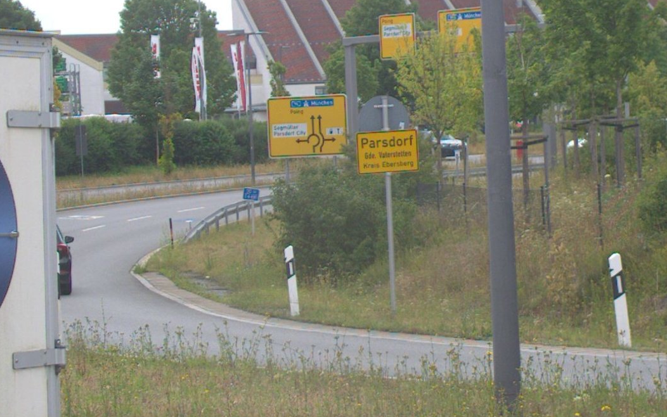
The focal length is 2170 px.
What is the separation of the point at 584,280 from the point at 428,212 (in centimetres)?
1369

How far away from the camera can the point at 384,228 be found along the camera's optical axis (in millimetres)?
43779

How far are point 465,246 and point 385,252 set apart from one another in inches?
103

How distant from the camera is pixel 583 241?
105 feet

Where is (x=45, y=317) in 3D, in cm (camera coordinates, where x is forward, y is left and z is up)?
(810, 108, -40)

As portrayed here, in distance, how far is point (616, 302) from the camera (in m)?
27.7

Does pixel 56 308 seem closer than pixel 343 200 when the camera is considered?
Yes

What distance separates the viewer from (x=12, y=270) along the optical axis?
26.0 ft

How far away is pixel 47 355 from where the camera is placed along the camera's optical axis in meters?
8.15

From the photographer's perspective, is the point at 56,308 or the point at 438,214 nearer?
the point at 56,308

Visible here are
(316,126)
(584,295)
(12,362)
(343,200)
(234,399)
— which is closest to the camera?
(12,362)

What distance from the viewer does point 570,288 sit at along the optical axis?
30161 mm

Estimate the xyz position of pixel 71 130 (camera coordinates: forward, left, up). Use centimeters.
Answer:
(825, 100, 30)

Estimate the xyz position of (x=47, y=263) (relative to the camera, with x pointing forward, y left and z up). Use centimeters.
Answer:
(812, 107, -20)

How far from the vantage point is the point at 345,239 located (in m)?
43.8

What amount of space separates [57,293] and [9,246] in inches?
14.7

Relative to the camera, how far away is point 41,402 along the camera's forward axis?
320 inches

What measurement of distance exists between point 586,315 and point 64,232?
20.3 meters

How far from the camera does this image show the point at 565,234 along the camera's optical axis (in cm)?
3638

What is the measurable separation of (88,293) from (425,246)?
1384 inches

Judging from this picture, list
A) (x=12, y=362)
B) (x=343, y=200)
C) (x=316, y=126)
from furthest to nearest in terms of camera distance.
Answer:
(x=316, y=126), (x=343, y=200), (x=12, y=362)

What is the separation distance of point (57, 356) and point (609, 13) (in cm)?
3815
